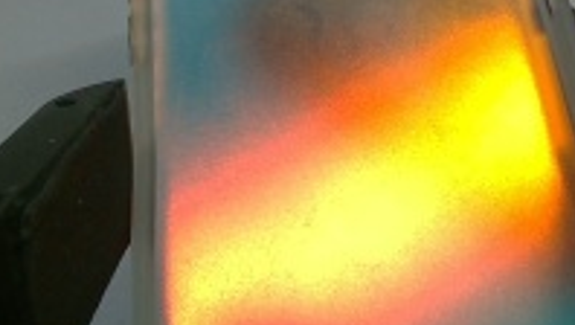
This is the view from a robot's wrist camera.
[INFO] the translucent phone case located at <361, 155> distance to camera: 87 mm
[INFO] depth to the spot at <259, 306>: 83 mm
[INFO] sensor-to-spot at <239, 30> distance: 92 mm
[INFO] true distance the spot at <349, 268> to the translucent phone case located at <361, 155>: 15 mm
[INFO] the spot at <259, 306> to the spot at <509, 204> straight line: 36 mm
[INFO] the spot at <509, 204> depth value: 84 mm
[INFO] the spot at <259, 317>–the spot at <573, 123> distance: 50 mm
